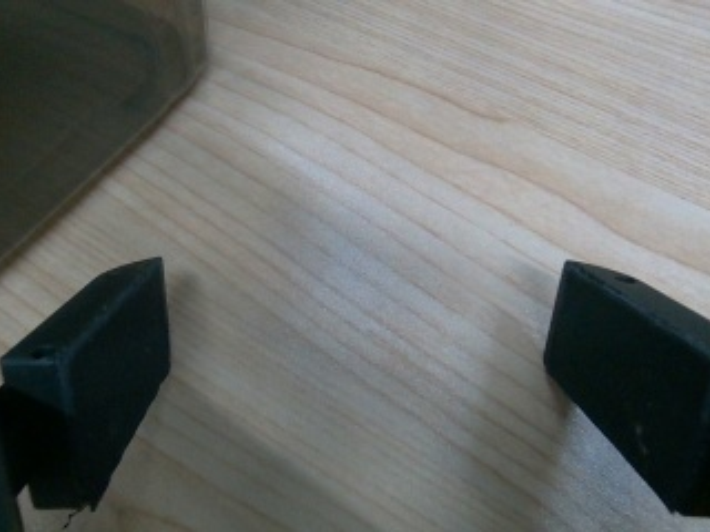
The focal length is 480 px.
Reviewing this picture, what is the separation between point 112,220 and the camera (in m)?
0.112

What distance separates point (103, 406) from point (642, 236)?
12.1 cm

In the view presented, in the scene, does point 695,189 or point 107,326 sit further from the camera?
point 695,189

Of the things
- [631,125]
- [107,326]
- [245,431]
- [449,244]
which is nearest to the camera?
[107,326]

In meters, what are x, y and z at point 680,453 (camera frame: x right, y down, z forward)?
(0.042, 0.024, 0.067)

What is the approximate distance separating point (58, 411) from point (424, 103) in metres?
0.117

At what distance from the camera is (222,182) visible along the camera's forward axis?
120 mm

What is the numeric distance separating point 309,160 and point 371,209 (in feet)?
0.071

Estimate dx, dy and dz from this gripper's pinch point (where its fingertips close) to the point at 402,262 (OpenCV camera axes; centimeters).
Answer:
(1.3, -0.7, 0.0)

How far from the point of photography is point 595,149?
0.439 ft

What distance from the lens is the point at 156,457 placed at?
89mm

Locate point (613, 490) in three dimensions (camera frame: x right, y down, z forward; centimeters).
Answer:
(4.8, 4.2, 9.4)

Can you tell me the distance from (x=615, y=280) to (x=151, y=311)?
7.7 centimetres

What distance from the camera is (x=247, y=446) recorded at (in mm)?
91

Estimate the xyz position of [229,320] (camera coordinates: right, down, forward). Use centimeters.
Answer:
(-2.7, 1.2, 10.3)

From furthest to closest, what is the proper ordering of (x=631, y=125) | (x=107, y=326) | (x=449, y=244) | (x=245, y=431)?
(x=631, y=125) → (x=449, y=244) → (x=245, y=431) → (x=107, y=326)

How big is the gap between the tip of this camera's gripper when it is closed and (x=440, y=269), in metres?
0.022

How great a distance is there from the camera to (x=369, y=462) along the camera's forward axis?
0.092 m

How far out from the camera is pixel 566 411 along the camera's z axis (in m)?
0.100

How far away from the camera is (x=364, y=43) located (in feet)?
0.486

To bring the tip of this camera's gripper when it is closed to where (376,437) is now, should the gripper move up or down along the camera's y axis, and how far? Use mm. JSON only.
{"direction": "down", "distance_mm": 27}

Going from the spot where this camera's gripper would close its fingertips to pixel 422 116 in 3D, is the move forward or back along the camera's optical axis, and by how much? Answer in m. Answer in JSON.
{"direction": "forward", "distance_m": 0.022}

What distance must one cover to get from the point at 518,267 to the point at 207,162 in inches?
3.17

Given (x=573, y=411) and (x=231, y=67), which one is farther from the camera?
(x=231, y=67)

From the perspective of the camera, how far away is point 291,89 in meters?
0.137

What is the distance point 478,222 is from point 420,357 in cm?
3.8
